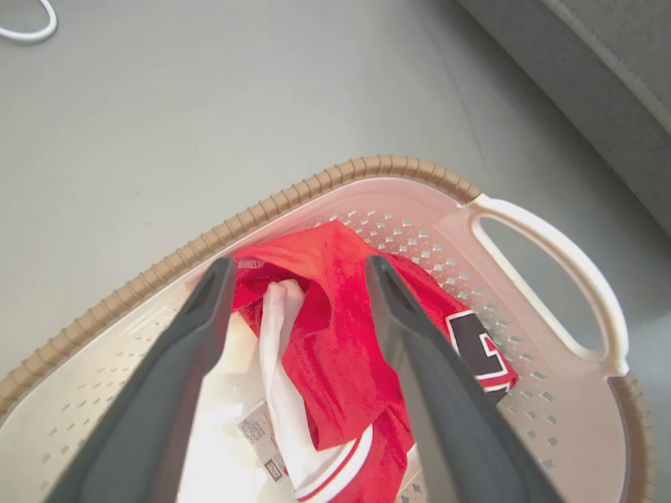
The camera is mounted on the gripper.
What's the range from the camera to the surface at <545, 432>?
Approx. 20.7 cm
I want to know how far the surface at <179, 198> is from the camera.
Approx. 30.3 cm
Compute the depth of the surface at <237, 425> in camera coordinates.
Approx. 25.8 cm
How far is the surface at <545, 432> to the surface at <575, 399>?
Approx. 2.8 cm
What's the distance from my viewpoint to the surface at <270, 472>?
Approx. 25.4 cm
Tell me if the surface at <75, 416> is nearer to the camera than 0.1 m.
No
